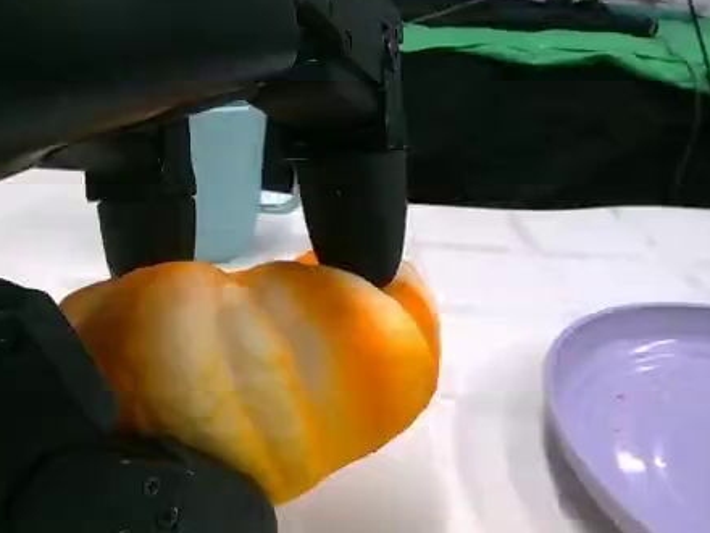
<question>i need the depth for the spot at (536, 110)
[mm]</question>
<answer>It's about 761 mm away.</answer>
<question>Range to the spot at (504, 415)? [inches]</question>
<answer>Looks like 11.1 in.</answer>
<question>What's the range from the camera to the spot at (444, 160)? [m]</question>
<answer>The depth is 0.772 m.</answer>
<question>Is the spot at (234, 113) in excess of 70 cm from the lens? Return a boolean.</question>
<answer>False</answer>
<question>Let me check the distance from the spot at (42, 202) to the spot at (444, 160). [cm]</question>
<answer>Around 47.1 cm, point to point.</answer>
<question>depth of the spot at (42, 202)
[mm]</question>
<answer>Roughly 454 mm.</answer>
